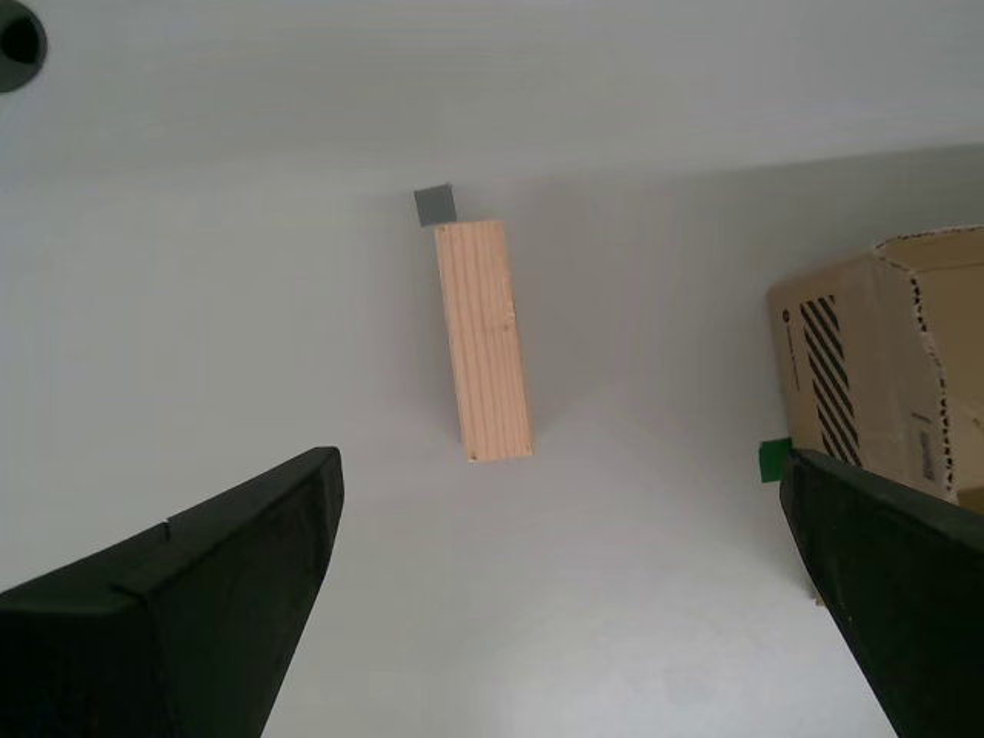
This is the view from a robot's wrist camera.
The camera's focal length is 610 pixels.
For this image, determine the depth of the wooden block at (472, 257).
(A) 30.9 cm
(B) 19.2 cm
(A) 30.9 cm

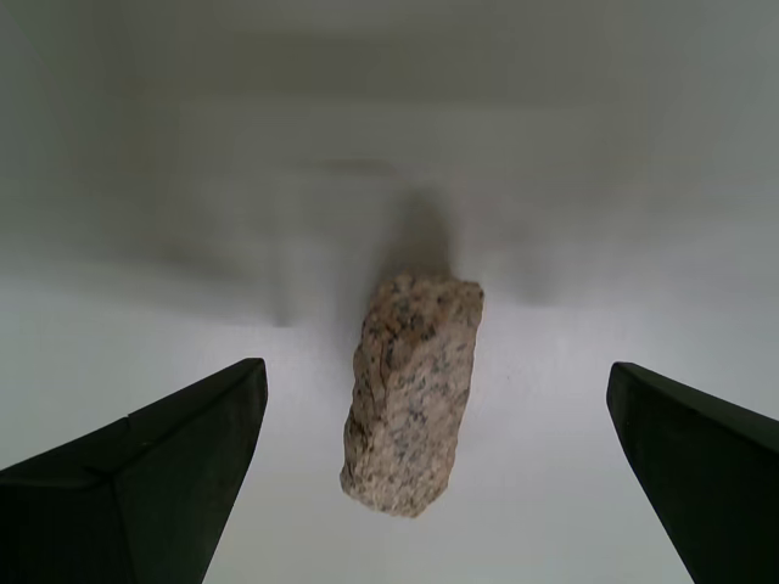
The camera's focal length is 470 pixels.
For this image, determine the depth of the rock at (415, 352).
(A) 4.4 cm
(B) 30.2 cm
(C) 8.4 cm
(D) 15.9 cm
(C) 8.4 cm

